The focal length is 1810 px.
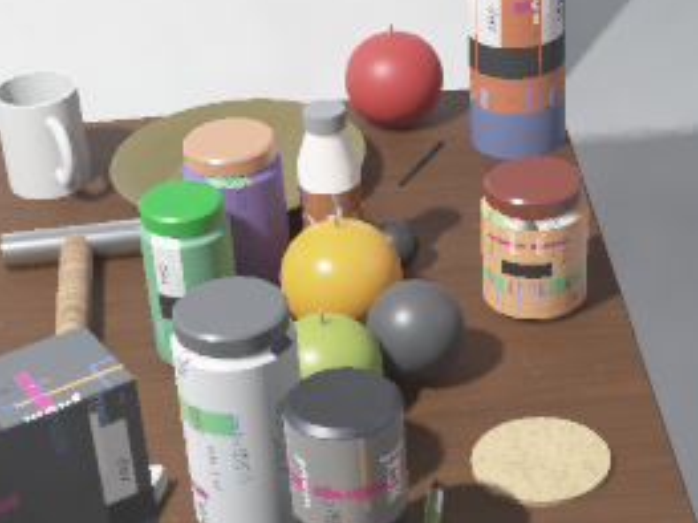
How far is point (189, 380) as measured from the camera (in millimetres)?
1016

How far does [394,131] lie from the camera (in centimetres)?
151.9

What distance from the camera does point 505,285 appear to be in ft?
4.087

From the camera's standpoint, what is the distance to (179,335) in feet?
3.319

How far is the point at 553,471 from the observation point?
1108mm

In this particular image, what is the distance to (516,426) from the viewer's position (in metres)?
1.150

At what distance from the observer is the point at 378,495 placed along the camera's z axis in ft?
3.236

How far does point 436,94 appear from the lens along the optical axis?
1.501m
